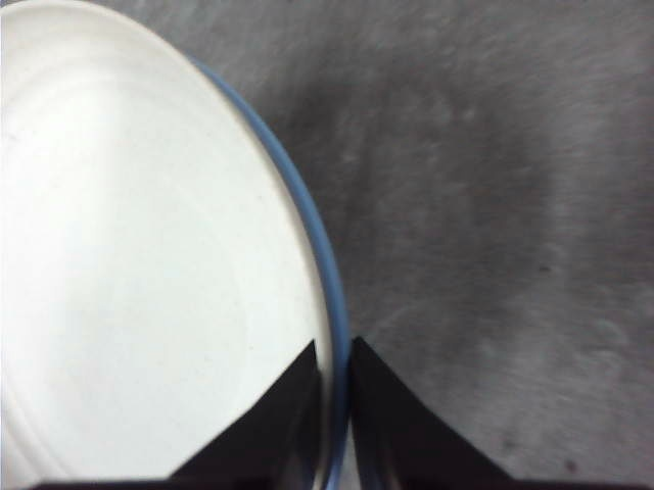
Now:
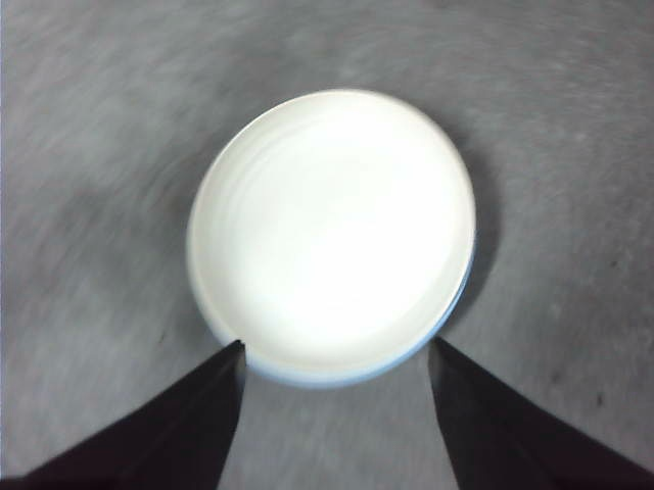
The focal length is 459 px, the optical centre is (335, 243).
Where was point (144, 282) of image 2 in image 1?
hidden
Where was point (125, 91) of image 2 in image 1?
hidden
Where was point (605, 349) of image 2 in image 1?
[560, 391]
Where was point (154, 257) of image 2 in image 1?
hidden
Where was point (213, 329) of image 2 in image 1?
hidden
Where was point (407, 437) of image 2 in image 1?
out of view
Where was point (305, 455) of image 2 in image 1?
out of view
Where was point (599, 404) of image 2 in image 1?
[569, 470]
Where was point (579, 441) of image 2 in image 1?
on the gripper
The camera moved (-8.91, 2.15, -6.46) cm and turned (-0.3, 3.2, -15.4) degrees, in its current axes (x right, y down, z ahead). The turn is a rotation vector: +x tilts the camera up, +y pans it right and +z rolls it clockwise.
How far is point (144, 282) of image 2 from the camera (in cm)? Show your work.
Match in image 1: hidden, so can't triangulate
Depth by eye ~ 37.9 cm
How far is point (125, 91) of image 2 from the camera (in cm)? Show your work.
Match in image 1: hidden, so can't triangulate
Depth by eye ~ 45.7 cm
